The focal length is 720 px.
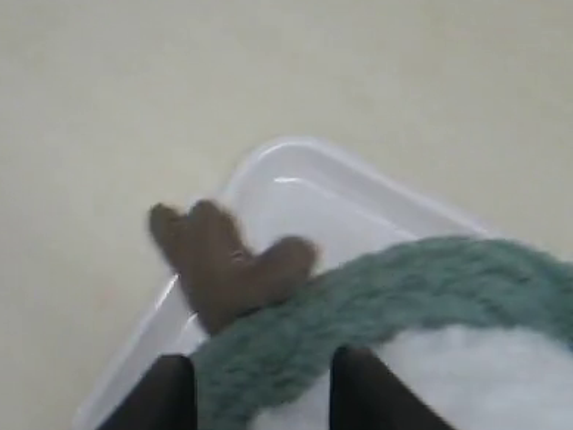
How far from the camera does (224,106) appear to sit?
14.40 inches

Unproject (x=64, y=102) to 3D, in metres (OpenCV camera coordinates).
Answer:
(-0.115, -0.059, 0.372)

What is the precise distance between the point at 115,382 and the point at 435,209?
16.6cm

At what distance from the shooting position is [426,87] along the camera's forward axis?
1.191 ft

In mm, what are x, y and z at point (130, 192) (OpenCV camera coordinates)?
(-77, -11, 354)

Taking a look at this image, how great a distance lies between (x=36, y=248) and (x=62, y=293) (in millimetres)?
28

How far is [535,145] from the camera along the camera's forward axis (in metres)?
0.352

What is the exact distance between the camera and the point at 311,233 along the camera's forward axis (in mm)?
342

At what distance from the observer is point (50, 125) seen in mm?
368

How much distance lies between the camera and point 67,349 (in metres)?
0.332

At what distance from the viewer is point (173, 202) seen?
0.351m

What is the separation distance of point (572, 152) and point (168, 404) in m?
0.299

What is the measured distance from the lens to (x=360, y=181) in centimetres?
34.8

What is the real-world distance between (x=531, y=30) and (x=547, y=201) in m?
0.088

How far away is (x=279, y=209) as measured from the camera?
0.347 m

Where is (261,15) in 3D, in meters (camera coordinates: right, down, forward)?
(-0.013, -0.103, 0.380)

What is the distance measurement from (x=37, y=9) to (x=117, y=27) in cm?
4.7

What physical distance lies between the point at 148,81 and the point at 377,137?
0.396ft
